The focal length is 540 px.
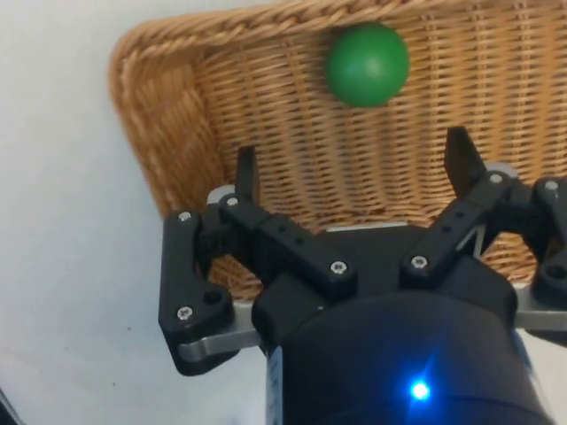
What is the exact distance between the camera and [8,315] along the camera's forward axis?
0.479 meters

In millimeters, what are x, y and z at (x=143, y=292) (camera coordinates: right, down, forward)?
(-118, 59, 451)

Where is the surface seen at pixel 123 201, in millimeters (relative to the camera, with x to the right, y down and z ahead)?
(-118, -15, 394)

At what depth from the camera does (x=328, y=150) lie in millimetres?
342

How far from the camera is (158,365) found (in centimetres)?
50.9

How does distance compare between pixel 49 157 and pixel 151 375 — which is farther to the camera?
pixel 151 375

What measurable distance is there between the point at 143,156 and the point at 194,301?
16.6cm

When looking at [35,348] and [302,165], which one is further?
[35,348]

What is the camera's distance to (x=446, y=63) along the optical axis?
0.305m

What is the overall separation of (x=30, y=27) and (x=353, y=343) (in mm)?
300

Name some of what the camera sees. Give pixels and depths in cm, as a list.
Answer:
- basket (167, 133): 30.2 cm
- ball (368, 64): 27.0 cm

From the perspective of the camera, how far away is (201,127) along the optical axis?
32.8 centimetres

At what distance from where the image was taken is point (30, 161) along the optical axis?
1.239 ft

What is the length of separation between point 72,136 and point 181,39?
147 millimetres

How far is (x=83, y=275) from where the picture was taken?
1.454ft

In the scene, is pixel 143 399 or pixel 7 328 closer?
pixel 7 328

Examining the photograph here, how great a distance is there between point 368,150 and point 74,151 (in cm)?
19.8

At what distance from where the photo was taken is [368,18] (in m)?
0.243
